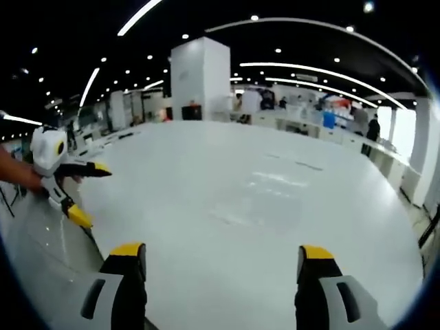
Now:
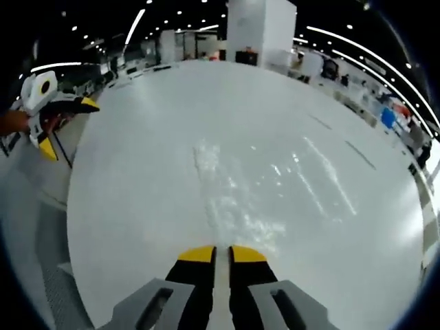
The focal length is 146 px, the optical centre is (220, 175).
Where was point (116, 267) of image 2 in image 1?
[189, 280]
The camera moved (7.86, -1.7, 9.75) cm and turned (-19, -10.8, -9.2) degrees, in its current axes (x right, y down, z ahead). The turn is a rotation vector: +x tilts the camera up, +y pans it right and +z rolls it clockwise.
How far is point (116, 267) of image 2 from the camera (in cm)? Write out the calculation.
Match in image 1: (189, 280)
Lens distortion: too large to triangulate
Depth by eye ≈ 9.5 cm
